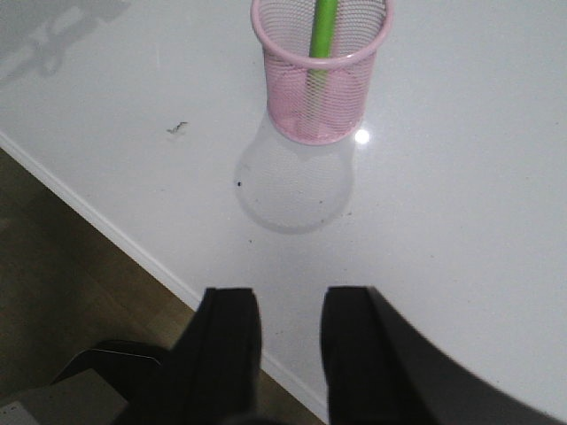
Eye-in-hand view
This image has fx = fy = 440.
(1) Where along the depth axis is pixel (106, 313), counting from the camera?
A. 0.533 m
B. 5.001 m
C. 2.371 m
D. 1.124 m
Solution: D
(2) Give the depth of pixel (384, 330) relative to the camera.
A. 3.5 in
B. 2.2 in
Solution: A
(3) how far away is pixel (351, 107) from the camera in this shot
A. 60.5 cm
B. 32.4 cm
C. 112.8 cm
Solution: B
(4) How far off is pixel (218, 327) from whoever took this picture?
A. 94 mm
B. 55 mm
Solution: A
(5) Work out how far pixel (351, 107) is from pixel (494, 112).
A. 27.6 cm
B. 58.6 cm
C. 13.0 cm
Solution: C
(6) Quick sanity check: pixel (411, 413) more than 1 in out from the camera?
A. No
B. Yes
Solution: B
